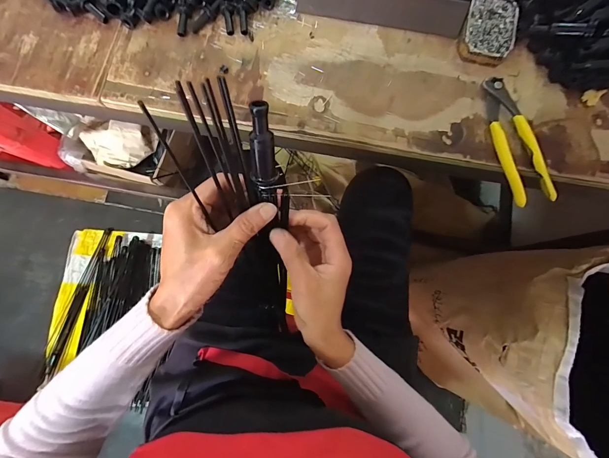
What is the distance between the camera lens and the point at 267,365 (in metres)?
0.402

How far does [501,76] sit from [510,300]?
0.399 meters

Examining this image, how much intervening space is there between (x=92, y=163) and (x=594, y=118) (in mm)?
1121

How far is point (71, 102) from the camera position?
0.395 meters

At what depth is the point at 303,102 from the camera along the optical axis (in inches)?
15.21

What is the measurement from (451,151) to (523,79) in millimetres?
139

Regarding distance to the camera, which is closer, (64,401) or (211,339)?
(64,401)

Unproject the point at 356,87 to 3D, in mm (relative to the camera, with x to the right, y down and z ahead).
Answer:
(68, -184, 393)

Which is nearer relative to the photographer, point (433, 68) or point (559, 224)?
point (433, 68)

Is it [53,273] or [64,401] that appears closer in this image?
[64,401]

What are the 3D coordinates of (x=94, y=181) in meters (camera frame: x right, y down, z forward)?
(-0.673, -0.152, 0.969)

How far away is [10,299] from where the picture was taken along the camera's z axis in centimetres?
101.7

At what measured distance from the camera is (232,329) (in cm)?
43.0

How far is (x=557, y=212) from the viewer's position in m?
0.720

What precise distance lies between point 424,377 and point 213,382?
841 mm

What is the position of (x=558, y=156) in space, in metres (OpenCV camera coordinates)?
(0.311, -0.089, 0.369)

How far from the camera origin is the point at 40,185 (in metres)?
1.096

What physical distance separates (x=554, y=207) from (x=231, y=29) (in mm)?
804

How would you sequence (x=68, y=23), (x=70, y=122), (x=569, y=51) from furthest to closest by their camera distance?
(x=70, y=122), (x=68, y=23), (x=569, y=51)

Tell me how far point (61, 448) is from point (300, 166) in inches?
37.51

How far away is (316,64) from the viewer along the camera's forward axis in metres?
0.398

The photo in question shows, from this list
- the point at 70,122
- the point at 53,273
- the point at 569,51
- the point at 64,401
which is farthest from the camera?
the point at 53,273

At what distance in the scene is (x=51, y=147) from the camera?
0.910m
